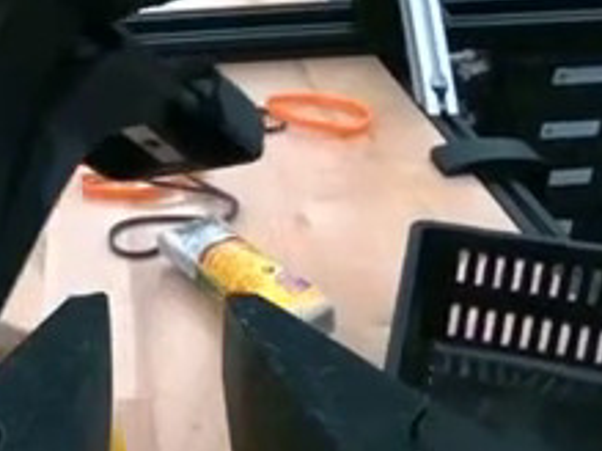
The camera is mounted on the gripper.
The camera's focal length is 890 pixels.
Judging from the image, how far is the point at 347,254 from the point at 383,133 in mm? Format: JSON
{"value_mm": 141}
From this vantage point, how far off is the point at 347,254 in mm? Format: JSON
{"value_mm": 462}
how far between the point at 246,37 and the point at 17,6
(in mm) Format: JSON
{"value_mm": 510}
